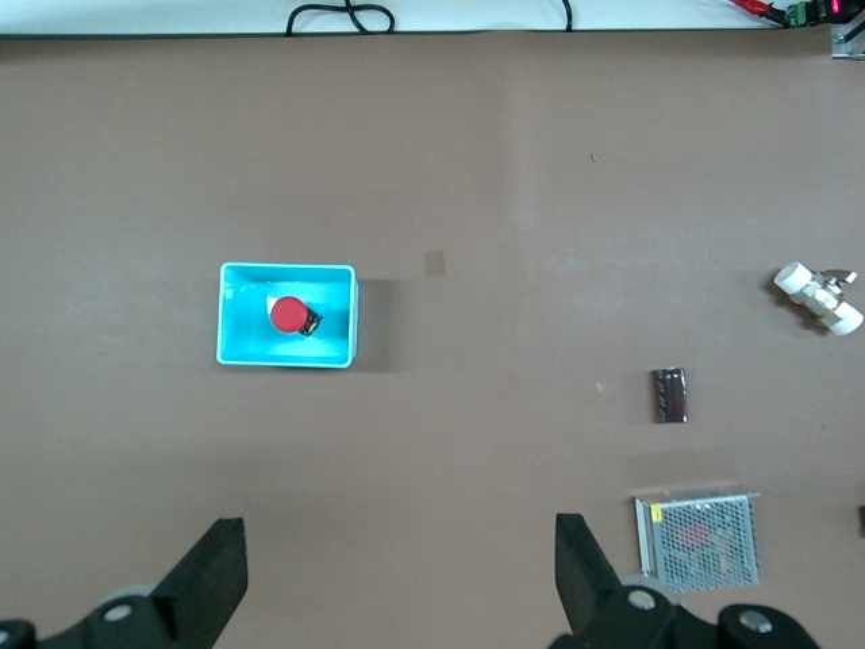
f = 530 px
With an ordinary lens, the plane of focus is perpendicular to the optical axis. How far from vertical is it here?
~87 degrees
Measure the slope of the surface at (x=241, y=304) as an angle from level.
~82 degrees
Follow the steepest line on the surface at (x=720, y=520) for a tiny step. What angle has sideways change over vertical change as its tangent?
~86 degrees
